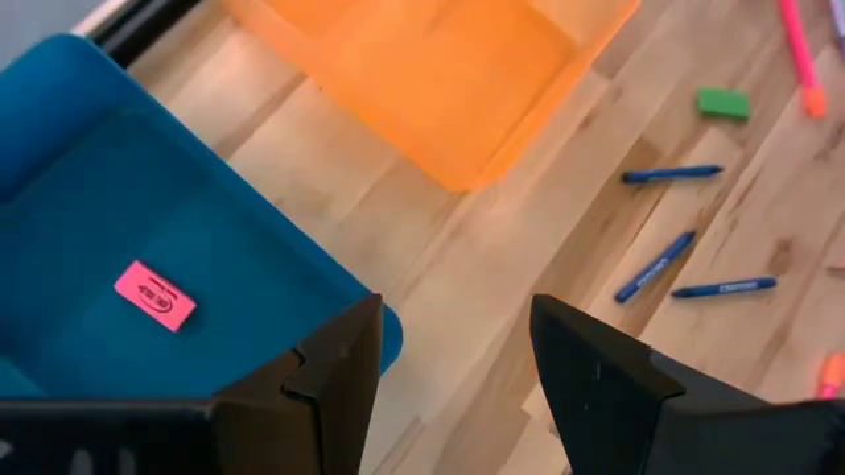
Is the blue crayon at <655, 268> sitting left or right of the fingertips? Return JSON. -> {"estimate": "right"}
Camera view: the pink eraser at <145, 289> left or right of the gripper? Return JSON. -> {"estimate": "left"}
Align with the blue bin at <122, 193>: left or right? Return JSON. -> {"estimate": "left"}
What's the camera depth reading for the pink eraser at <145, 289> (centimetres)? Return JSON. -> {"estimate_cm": 26.8}
